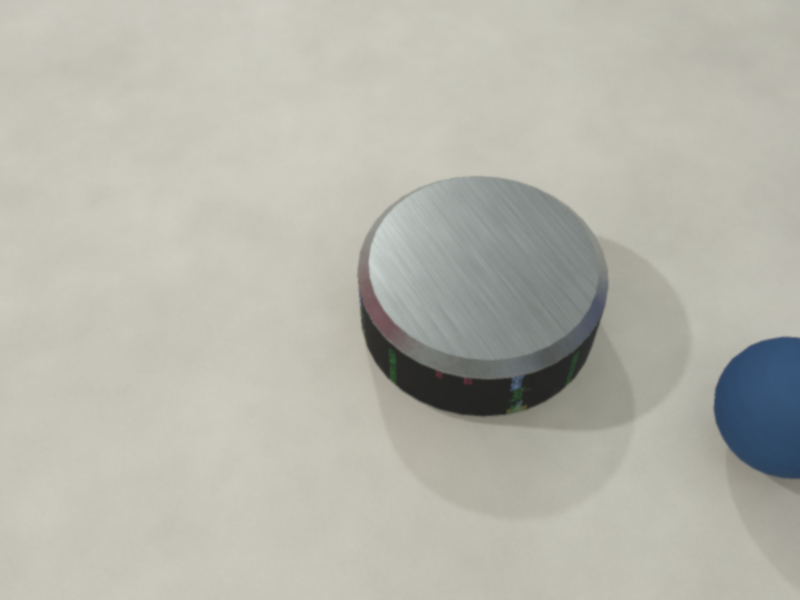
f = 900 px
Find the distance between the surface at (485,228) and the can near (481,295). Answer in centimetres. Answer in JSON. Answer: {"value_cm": 2.8}
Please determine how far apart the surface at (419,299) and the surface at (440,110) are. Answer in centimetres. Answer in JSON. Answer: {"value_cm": 13.0}
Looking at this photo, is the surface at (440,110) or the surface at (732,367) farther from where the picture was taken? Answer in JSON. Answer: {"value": "surface at (440,110)"}
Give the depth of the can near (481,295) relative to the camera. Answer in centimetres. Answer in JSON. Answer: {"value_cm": 29.5}
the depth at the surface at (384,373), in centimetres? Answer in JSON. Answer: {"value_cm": 31.2}
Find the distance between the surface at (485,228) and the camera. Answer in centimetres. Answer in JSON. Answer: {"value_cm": 31.1}
